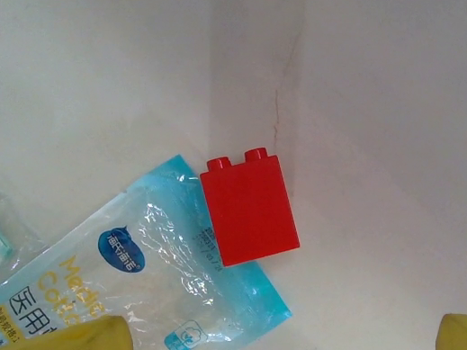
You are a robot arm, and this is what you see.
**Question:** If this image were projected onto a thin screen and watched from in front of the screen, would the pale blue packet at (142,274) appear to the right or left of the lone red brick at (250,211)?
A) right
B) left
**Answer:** B

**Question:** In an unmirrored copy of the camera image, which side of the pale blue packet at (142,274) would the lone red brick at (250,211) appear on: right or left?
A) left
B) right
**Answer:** B

